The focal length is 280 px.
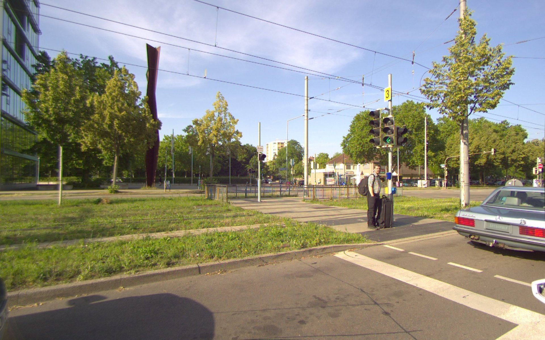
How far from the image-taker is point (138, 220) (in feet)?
27.5

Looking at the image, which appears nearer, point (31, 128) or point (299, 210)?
point (299, 210)

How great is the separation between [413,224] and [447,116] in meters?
4.36

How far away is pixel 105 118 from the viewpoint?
23.8 metres

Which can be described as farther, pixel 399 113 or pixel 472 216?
pixel 399 113

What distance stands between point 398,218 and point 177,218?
23.1 feet

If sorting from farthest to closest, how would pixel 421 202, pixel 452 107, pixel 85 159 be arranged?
1. pixel 85 159
2. pixel 421 202
3. pixel 452 107

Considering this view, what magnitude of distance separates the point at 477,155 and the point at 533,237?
192 feet

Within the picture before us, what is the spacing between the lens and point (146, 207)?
38.9ft

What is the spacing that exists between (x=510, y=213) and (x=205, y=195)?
15.8m

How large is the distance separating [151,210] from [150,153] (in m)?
28.3

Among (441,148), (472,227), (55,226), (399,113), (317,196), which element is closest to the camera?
(472,227)

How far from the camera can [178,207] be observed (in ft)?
38.4

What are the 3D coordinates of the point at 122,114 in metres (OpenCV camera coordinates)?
(-13.10, -4.79, 24.03)

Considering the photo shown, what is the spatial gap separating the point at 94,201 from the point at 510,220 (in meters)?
16.0

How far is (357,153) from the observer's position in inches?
2161

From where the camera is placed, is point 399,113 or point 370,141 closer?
point 370,141

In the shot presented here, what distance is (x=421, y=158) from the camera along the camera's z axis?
52.3m

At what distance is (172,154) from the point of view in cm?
5833

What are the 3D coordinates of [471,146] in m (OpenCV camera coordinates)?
(35.20, -4.35, 49.94)

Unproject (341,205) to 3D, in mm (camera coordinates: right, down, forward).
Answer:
(3200, 1517, 13273)

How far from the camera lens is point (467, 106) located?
1051cm

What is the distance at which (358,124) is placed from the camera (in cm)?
5282
